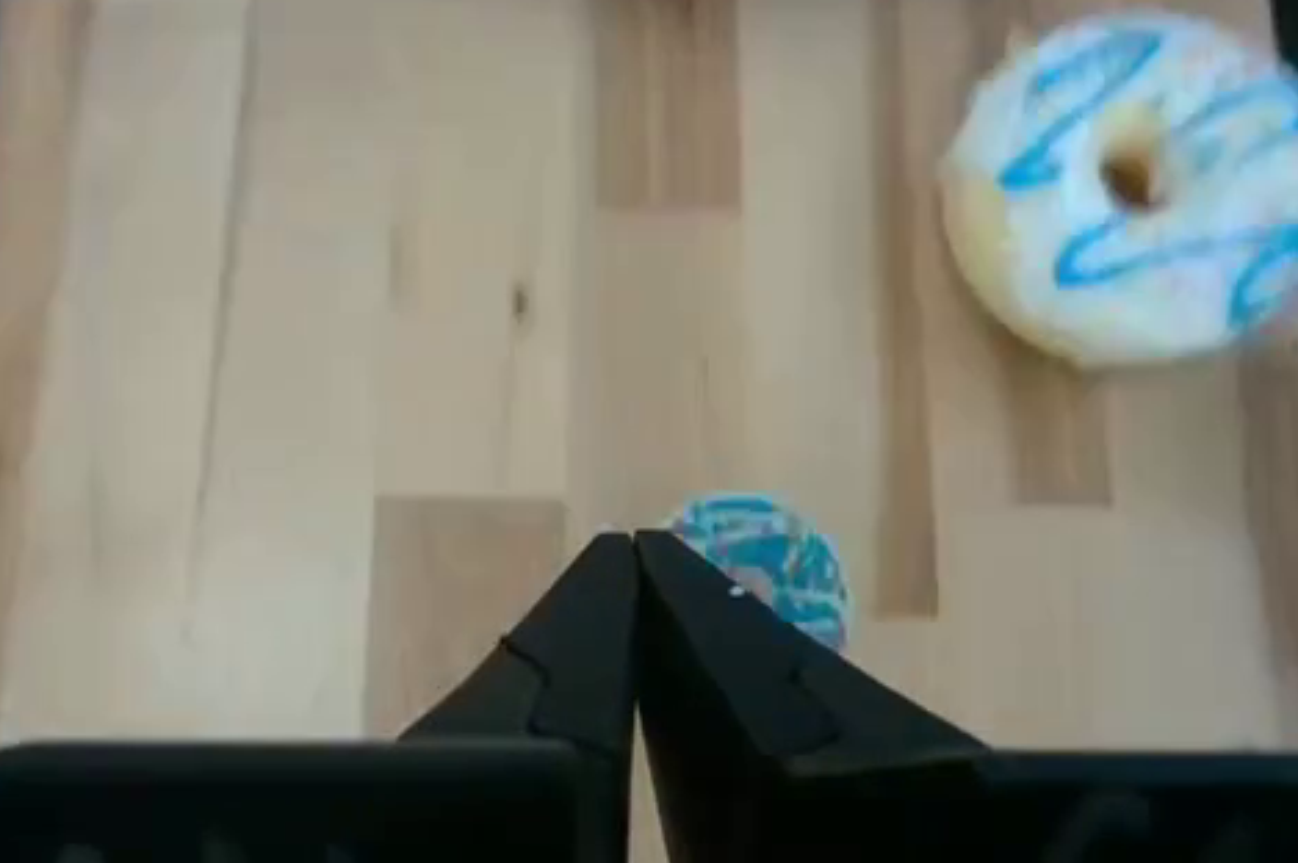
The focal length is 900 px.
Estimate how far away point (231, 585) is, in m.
0.214
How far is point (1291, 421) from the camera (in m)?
0.214
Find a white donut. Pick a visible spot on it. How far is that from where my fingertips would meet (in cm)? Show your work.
Where the fingertips would meet: at (641, 577), depth ≈ 11.0 cm
White donut: at (1138, 178), depth ≈ 20.3 cm
Ahead = object depth − fingertip depth = 20.3 − 11.0 = 9.3 cm
Right of the fingertips ≈ 12.2 cm
Down from the fingertips ≈ -7.4 cm
Total distance = √(ahead² + right² + down²) = √(9.3² + 12.2² + (-7.4)²) = 17.0 cm
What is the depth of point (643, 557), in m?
0.096
